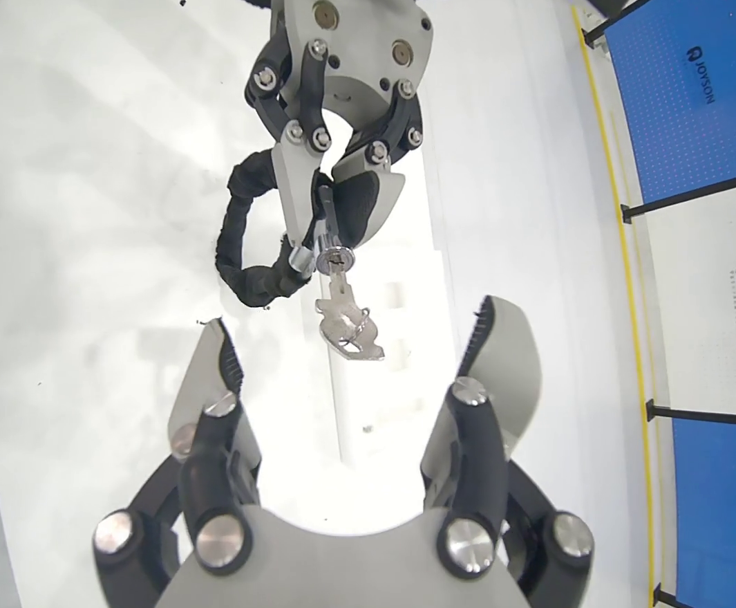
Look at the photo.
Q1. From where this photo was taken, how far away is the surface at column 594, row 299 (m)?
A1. 2.10 m.

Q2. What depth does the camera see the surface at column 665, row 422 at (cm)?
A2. Roughly 236 cm from the viewpoint.

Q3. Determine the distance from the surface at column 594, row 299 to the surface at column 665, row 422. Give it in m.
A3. About 1.24 m, straight-line.

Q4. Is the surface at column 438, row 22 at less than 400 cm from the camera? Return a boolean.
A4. true

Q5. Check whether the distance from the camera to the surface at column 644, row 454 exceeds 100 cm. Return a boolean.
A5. true

